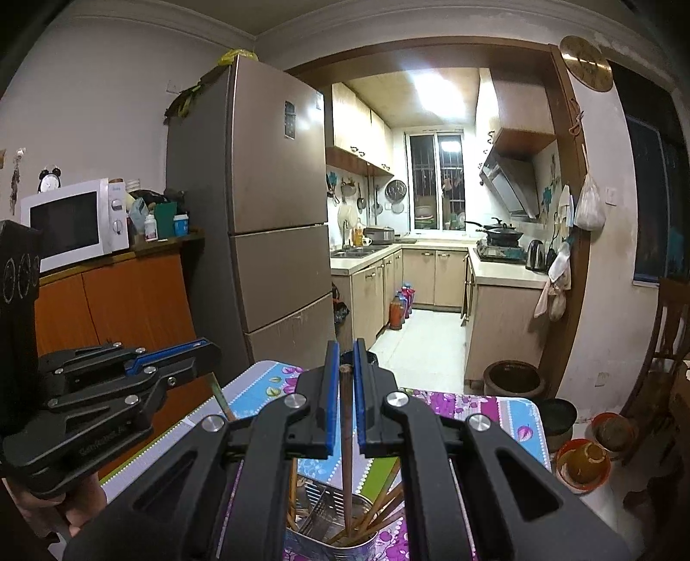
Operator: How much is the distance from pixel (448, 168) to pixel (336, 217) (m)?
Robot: 1.727 metres
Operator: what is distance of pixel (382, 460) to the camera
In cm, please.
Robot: 39.8 centimetres
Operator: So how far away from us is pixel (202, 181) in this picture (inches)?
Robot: 33.2 inches
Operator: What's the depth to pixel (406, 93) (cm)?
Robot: 197.9 centimetres
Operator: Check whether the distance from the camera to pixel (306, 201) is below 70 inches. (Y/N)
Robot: Y
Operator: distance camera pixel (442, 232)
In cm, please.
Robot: 326.2 centimetres
